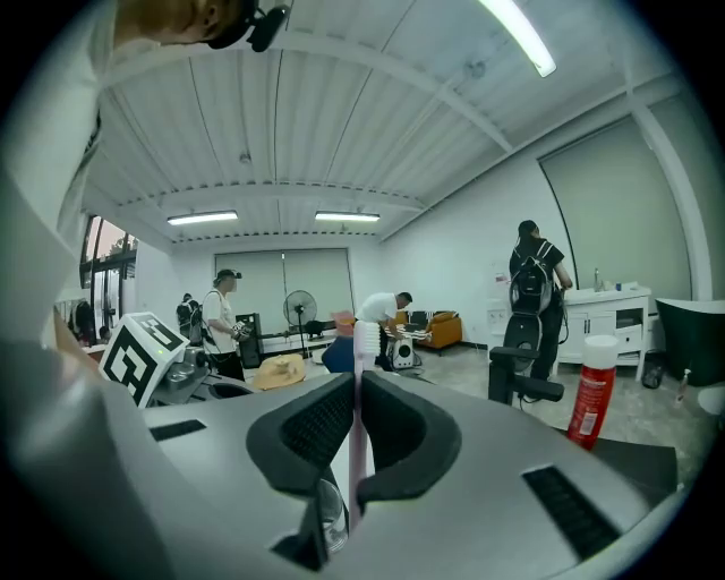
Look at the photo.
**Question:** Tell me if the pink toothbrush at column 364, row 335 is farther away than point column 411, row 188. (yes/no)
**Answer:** No

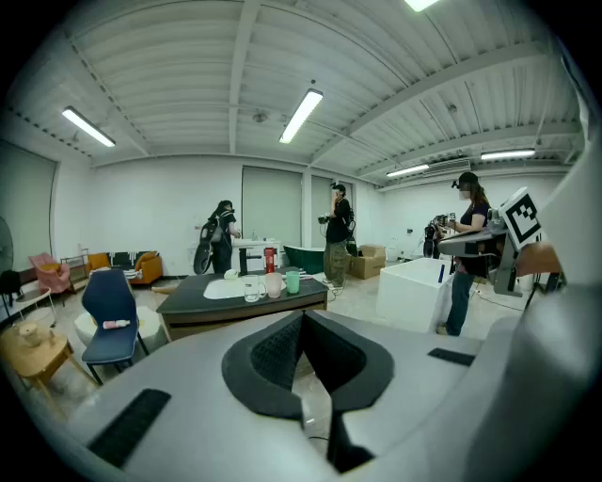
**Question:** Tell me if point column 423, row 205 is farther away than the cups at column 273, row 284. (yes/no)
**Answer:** Yes

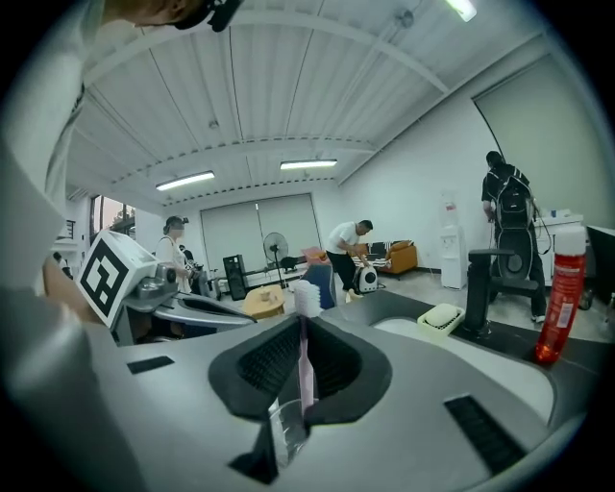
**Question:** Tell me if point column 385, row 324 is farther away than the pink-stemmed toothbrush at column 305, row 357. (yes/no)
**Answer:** Yes

